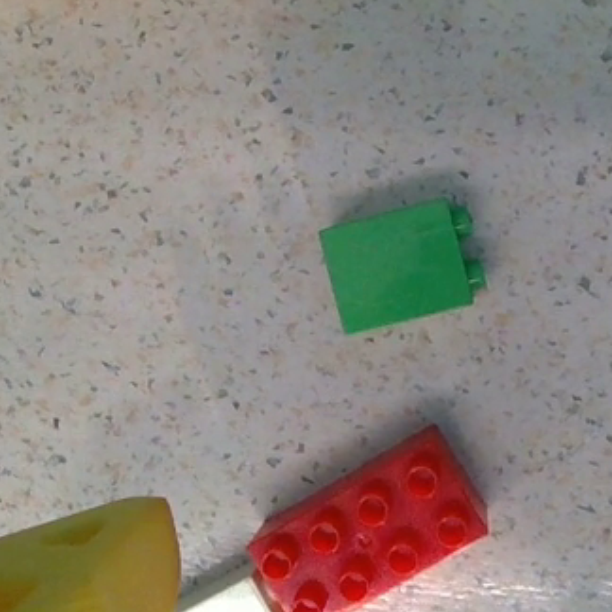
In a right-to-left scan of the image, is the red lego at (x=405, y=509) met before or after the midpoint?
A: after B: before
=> B
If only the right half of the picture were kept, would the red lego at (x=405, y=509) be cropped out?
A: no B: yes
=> A
